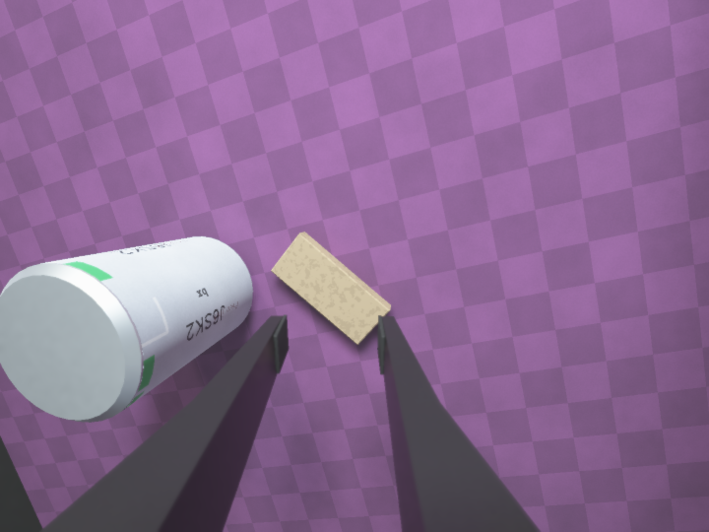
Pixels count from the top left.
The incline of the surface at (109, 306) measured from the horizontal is 44 degrees.
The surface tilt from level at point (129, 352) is 44 degrees.
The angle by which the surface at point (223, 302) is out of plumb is 0 degrees.
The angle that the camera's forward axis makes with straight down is 15 degrees.
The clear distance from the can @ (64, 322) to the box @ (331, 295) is 1.9 cm.
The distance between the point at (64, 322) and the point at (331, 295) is 13.3 cm.
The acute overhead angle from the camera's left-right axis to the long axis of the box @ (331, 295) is 39 degrees.
